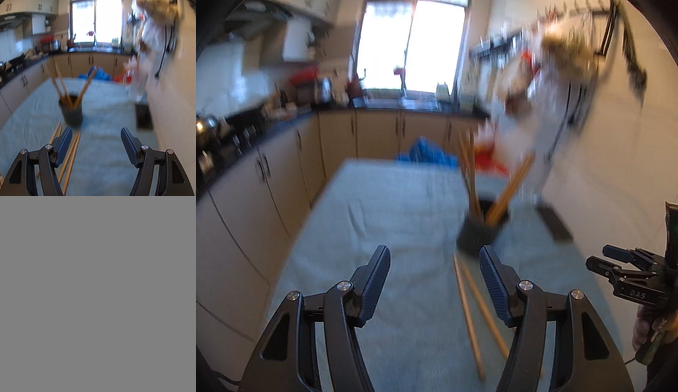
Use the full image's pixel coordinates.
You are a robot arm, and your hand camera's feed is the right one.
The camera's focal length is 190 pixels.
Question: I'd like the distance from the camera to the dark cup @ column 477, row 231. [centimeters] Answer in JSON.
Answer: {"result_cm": 31}

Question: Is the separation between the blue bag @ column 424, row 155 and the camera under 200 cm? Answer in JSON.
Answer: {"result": true}

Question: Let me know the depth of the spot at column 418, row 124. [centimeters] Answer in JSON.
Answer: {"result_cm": 137}

